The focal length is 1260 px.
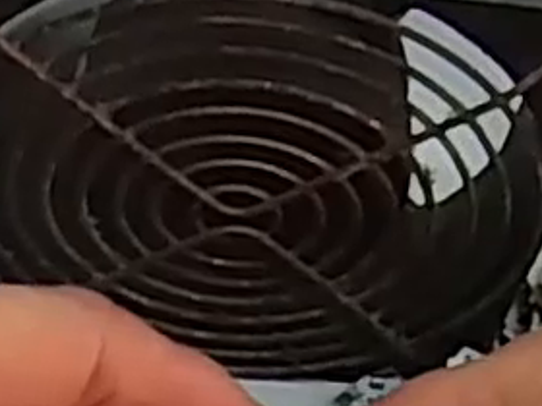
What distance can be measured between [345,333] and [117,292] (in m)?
0.05

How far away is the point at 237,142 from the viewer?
0.22 meters

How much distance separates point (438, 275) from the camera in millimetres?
251

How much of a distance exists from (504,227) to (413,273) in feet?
0.07

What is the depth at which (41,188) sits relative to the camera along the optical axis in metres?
0.23

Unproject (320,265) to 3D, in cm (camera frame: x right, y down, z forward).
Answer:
(1.0, 1.2, 24.8)

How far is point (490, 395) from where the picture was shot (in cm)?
21.5

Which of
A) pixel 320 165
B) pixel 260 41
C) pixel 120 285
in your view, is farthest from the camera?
pixel 120 285

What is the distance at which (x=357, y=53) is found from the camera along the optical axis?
0.20 metres

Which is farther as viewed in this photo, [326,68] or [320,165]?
[320,165]

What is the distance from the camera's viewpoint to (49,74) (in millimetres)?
208

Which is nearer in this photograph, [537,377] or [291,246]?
[537,377]

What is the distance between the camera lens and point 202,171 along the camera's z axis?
0.750 feet

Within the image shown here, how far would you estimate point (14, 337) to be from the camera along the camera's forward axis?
19.0 centimetres

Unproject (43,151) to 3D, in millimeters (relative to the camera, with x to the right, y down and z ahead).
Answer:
(-41, -9, 225)

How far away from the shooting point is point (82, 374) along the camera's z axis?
0.20 meters

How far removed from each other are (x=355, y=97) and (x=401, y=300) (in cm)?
6.1

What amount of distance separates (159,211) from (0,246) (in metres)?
0.03

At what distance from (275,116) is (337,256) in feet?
0.14

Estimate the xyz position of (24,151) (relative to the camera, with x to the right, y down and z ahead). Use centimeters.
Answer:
(-4.4, -0.9, 22.6)

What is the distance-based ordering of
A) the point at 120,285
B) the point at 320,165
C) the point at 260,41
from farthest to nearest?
the point at 120,285 > the point at 320,165 > the point at 260,41

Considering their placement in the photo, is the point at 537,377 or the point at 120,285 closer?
the point at 537,377
